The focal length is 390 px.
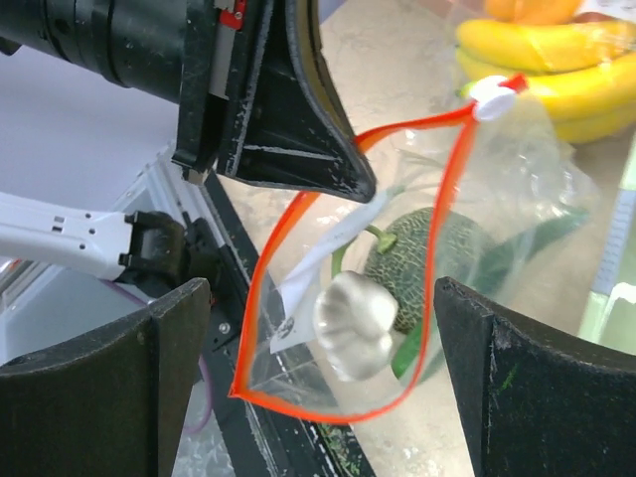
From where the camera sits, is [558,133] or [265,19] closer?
[265,19]

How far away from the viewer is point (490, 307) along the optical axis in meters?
0.109

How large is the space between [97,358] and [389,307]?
0.238 meters

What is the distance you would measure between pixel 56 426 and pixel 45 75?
0.627m

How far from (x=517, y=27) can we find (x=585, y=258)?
21.3 cm

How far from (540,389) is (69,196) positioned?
77.4cm

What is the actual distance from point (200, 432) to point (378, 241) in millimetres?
339

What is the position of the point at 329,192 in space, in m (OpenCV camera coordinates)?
(0.003, -0.029, 0.217)

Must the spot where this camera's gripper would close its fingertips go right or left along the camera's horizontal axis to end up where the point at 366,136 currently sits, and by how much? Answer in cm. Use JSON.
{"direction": "right", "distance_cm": 2.2}

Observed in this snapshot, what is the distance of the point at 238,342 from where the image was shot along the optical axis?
0.491m

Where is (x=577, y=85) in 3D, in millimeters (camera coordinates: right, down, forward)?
(201, -125, 306)

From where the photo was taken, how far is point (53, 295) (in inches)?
28.47

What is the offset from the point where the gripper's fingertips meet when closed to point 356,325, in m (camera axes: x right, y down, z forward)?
(0.024, 0.043, 0.132)

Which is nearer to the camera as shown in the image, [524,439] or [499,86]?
[524,439]

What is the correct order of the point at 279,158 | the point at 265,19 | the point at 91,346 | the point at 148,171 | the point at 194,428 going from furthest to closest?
the point at 148,171
the point at 194,428
the point at 279,158
the point at 265,19
the point at 91,346

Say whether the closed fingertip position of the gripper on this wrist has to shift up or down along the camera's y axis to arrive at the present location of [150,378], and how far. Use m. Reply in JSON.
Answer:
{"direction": "down", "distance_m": 0.018}

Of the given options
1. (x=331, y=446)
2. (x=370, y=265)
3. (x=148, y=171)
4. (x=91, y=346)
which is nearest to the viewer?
(x=91, y=346)

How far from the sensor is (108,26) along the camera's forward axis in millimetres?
151

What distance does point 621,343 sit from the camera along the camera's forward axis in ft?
1.035

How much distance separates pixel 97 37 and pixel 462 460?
39.8 cm

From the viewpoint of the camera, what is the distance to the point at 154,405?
10.0 centimetres

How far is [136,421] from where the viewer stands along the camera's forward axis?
0.298 feet

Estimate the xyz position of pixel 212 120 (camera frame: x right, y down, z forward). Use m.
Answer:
(-0.050, -0.054, 0.172)

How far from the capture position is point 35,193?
63.5 centimetres

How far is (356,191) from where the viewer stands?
8.57 inches

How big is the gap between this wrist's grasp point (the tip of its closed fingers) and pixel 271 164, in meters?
0.085

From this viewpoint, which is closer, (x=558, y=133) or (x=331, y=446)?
(x=558, y=133)
